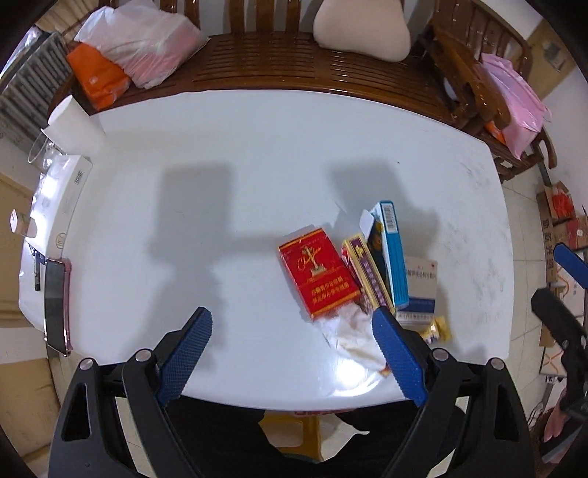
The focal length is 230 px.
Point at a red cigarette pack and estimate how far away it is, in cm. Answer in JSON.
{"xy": [325, 284], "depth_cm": 22.0}
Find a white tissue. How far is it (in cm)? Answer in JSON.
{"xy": [348, 332], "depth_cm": 21.4}
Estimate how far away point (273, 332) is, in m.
0.246
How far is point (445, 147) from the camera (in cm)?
31.4
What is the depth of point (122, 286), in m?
0.242
